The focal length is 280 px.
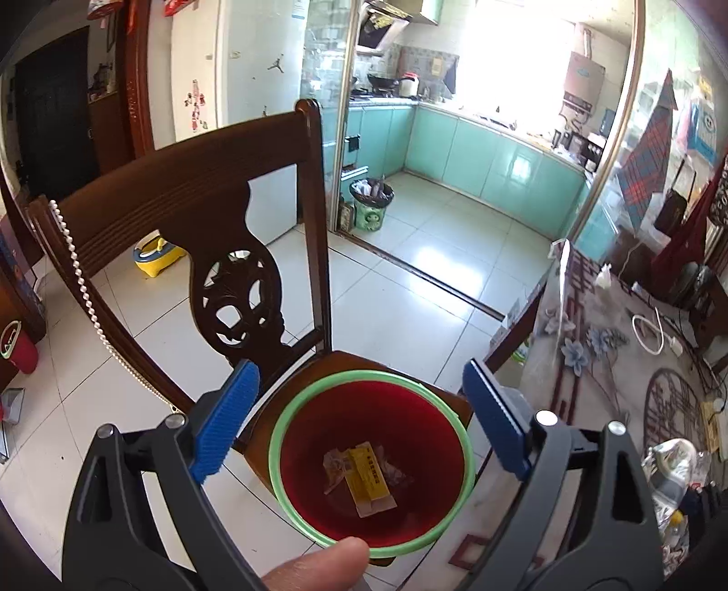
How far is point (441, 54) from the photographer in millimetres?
2158

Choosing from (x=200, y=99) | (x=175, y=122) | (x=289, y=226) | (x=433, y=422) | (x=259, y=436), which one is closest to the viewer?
(x=433, y=422)

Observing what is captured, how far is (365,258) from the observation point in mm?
1621

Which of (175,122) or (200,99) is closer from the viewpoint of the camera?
(200,99)

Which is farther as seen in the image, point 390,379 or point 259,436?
point 259,436

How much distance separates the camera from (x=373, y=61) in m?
2.152

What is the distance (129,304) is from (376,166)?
2107mm

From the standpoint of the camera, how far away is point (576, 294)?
422 millimetres

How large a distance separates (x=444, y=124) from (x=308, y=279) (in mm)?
1953

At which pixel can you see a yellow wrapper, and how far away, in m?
[369, 475], 0.413 m

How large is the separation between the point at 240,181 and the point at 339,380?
29.2 centimetres

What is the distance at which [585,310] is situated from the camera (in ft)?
1.295

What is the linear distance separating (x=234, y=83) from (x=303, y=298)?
41.74 inches

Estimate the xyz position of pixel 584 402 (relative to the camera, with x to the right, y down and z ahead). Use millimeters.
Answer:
(298, 157, 262)

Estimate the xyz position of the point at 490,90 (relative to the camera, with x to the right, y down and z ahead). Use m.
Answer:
(1.295, -1.980, 2.119)

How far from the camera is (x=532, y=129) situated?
6.845 ft

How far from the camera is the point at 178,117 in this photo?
1.062 metres

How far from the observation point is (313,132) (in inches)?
14.89
